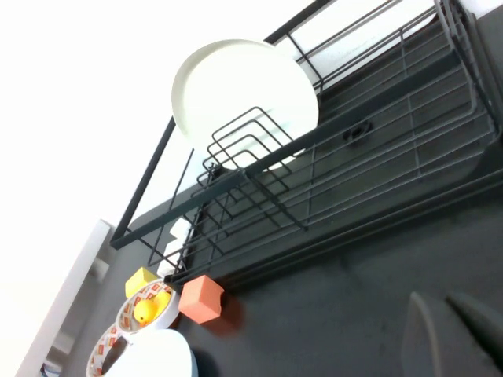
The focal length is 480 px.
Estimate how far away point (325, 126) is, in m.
0.39
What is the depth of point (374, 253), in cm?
43.8
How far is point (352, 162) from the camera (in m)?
0.53
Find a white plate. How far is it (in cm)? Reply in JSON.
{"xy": [231, 76], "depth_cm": 57.8}
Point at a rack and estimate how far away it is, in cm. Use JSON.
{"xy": [404, 143], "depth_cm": 48.4}
